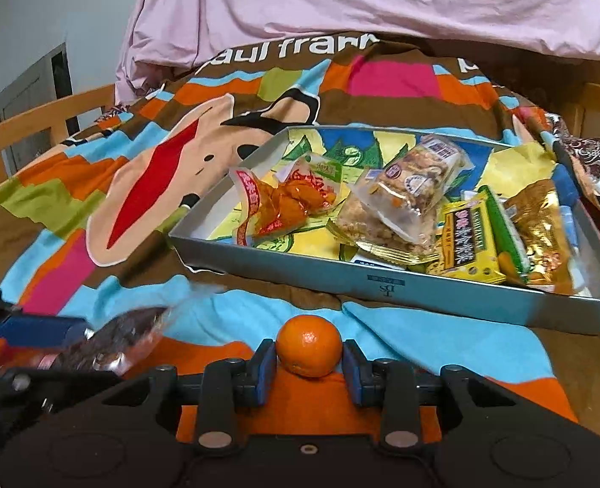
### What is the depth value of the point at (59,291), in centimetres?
21.3cm

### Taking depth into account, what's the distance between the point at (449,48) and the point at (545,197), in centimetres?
49.2cm

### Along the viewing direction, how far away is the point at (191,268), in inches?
10.2in

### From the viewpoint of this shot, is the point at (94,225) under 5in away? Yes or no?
no

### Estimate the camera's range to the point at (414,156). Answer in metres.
0.227m

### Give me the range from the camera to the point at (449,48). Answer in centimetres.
50.2cm

